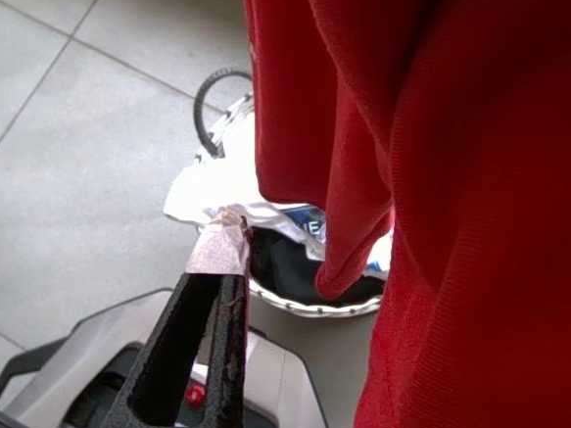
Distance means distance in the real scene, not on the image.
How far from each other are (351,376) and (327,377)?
42mm

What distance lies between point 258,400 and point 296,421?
0.068m

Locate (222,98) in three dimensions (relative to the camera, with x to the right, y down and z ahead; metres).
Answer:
(-0.121, -0.222, 1.254)

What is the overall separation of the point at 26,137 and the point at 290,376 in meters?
0.768

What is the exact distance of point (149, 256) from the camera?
1212mm

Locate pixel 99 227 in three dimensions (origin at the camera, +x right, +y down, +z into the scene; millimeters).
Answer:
(-362, 29, 1242)

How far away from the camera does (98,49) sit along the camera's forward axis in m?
1.350

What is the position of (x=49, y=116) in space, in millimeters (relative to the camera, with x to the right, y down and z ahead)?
(-484, -199, 1324)

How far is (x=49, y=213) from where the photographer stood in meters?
1.265

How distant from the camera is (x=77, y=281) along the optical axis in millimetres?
1220

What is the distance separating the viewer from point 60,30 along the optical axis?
4.511ft

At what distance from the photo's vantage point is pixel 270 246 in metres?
0.888

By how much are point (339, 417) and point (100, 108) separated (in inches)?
30.41

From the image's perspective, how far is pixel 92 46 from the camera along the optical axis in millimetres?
1353

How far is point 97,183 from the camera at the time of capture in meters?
1.268

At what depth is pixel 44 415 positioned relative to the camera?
36.32 inches
